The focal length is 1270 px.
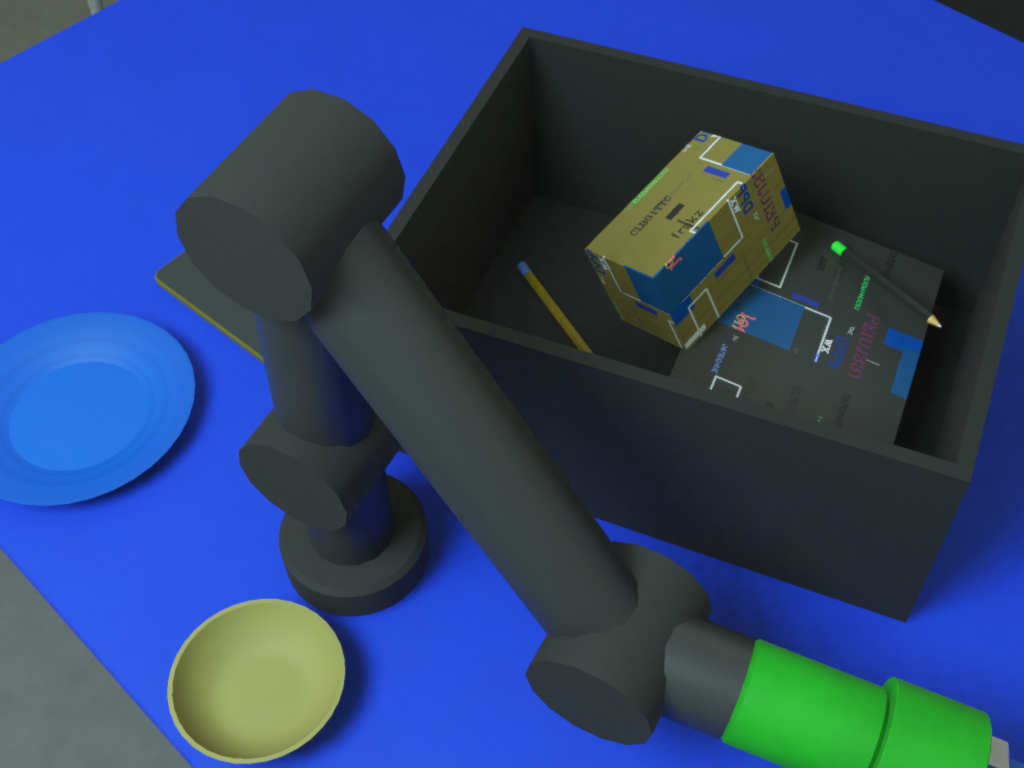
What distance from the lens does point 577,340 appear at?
3.285 feet

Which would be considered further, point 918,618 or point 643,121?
point 643,121

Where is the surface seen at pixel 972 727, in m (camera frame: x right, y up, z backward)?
(0.245, -0.183, -0.676)

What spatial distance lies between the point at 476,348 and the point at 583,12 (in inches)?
23.37

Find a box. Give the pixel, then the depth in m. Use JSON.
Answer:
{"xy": [694, 238], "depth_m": 0.845}

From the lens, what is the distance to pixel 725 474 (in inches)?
31.84

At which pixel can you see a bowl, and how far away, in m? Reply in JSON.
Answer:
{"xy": [256, 681], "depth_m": 0.836}

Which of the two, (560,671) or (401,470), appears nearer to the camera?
(560,671)

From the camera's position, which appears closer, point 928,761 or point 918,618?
point 928,761

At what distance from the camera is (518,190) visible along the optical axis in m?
1.073

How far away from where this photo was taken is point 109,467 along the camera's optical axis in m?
0.939

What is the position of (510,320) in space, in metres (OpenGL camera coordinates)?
(-0.001, 0.051, -1.026)

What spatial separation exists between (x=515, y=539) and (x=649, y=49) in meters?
0.719

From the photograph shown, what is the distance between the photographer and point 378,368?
2.059 ft

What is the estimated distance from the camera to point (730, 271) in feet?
2.893

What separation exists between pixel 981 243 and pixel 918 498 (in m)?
0.296

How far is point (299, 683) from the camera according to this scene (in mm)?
835

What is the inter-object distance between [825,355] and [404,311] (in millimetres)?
390

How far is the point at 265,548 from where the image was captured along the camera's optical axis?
0.904 meters
